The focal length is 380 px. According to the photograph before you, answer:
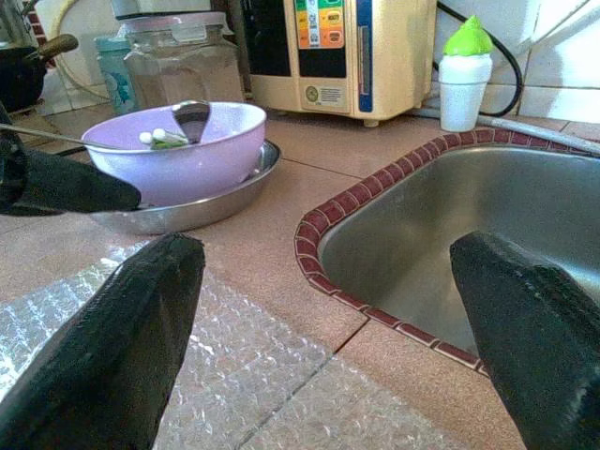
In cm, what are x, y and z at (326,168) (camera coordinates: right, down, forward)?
(2.7, -5.1, 37.4)

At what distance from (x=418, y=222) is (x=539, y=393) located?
1.152ft

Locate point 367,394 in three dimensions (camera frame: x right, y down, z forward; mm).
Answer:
(27, 70, 150)

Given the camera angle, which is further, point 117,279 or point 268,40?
point 268,40

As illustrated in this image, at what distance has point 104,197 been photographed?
0.228 m

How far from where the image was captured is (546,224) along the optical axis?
1.361ft

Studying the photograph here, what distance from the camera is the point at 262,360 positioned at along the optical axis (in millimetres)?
169

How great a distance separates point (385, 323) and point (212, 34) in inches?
15.67

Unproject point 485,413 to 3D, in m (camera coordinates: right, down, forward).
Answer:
(0.069, 0.073, 0.139)

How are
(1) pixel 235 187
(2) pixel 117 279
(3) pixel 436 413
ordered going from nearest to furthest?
(2) pixel 117 279, (3) pixel 436 413, (1) pixel 235 187

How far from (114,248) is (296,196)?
14.7 cm

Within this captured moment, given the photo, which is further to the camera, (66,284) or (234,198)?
(234,198)

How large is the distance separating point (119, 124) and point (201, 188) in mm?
120

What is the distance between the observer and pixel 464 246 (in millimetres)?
95

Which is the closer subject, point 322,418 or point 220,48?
point 322,418

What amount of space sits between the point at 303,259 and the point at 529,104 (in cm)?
40.0

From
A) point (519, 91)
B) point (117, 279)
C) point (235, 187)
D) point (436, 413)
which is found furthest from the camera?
point (519, 91)

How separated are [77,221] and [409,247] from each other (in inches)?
12.56

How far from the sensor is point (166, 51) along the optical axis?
425mm

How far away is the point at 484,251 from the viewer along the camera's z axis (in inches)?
3.44

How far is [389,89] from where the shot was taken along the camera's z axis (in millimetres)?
424

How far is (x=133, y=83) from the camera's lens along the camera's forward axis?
0.482 metres

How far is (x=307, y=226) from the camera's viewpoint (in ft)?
0.911
